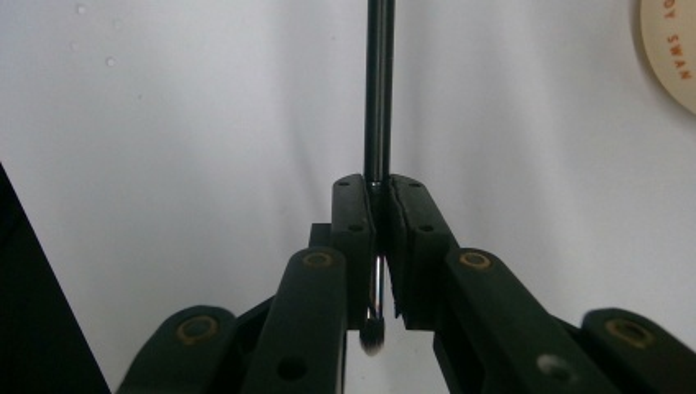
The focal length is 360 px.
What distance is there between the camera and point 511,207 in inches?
6.14

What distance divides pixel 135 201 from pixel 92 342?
6.6 cm

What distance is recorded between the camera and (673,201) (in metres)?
0.159

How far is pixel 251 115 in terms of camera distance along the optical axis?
14.6cm

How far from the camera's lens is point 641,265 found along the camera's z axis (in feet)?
0.531

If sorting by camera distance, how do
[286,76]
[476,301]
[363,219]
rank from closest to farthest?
1. [476,301]
2. [363,219]
3. [286,76]

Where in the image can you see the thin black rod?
(378,91)

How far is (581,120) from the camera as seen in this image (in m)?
0.153

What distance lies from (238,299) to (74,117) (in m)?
0.101

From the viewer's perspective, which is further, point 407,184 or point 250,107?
point 250,107

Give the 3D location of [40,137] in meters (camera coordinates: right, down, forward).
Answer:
(-0.126, -0.024, 0.145)

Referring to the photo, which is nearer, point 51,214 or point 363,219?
point 363,219

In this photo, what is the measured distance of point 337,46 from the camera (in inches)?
5.70

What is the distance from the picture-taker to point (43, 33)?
140 mm

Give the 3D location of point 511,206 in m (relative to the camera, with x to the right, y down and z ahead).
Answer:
(0.072, 0.004, 0.156)

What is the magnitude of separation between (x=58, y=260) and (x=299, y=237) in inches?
4.05

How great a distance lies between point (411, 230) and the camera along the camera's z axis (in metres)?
0.077

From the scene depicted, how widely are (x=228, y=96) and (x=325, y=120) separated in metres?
0.041
